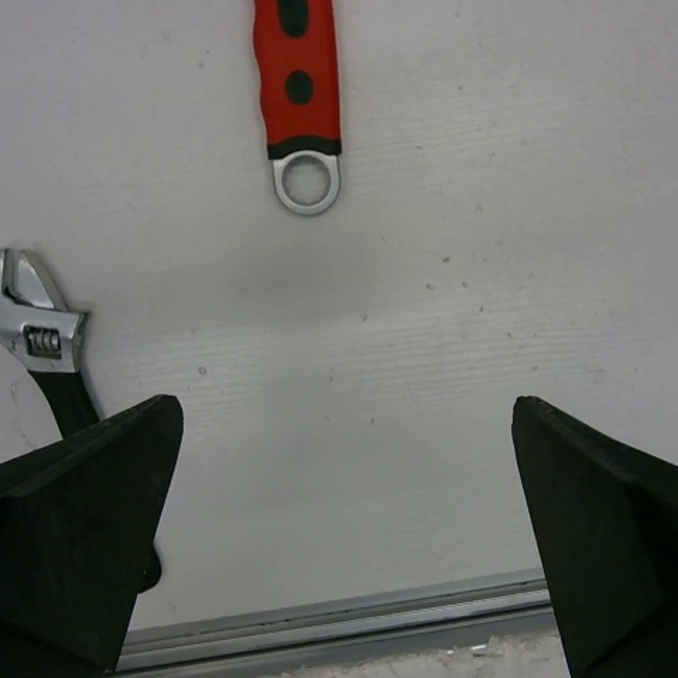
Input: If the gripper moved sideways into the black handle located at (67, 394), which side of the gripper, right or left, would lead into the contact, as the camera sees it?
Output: left
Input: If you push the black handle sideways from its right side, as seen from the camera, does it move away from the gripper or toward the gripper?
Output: away from the gripper
